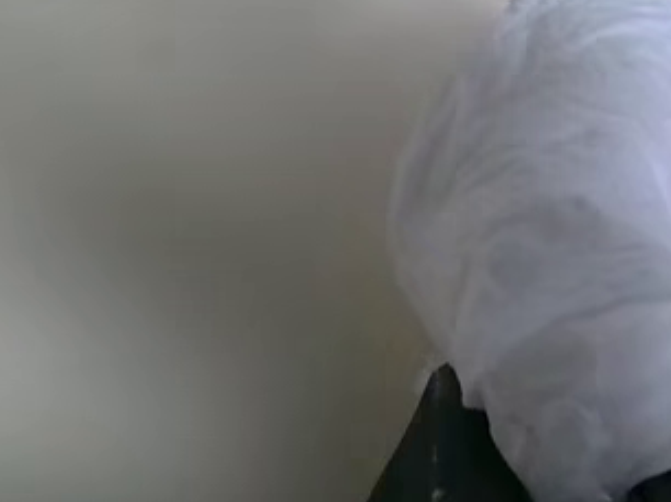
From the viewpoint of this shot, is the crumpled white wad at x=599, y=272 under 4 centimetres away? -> No
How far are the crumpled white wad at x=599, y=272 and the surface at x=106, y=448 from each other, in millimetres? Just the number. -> 64
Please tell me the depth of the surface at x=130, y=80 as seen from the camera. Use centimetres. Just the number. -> 12.6
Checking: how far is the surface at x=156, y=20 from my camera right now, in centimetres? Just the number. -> 13.2
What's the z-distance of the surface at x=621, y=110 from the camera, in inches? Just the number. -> 3.5
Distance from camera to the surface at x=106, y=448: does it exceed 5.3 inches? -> No
